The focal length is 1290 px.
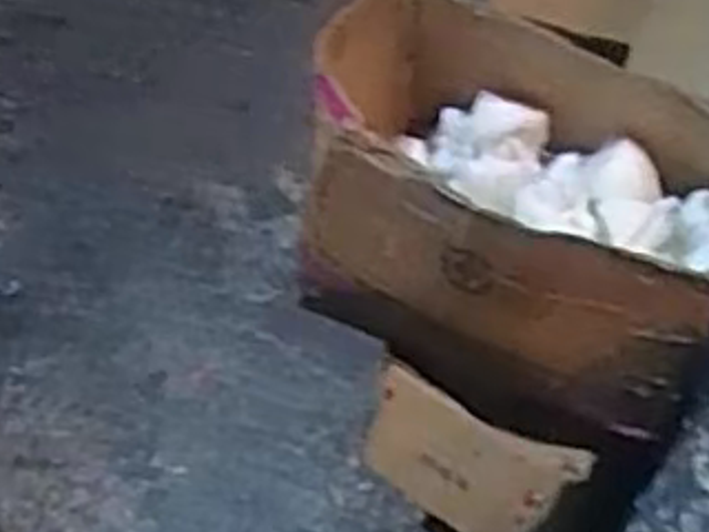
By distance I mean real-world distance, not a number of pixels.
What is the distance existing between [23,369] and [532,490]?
32.41 inches

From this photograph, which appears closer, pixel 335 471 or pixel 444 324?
pixel 444 324

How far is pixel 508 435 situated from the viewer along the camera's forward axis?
1033mm

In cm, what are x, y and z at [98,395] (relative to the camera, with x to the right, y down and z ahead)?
(-31.4, 15.9, 160.7)

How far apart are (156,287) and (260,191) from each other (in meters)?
0.203

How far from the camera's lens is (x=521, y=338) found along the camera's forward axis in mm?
946

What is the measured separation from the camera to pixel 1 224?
1.751m

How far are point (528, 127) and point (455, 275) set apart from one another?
0.752ft

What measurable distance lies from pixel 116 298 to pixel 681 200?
0.868 metres

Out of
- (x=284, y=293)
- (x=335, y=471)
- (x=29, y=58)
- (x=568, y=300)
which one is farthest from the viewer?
(x=29, y=58)

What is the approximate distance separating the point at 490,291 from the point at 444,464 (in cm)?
18.8

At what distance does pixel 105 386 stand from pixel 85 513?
0.551 ft

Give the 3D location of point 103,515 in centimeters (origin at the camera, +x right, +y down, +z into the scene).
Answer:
(-29.0, 28.8, 151.5)

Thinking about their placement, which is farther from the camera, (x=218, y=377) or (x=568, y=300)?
(x=218, y=377)

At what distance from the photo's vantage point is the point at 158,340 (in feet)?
5.421

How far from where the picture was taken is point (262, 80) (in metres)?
1.908

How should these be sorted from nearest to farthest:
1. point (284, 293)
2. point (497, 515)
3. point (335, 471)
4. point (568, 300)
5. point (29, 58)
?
point (568, 300) < point (497, 515) < point (335, 471) < point (284, 293) < point (29, 58)

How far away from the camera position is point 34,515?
152.2 cm

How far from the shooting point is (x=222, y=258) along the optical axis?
1709 millimetres

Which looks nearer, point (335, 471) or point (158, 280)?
point (335, 471)

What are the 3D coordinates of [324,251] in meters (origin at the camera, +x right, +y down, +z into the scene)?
(-0.023, -0.011, 1.009)

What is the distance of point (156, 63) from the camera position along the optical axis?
6.353 feet

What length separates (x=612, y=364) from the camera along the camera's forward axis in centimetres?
94.2
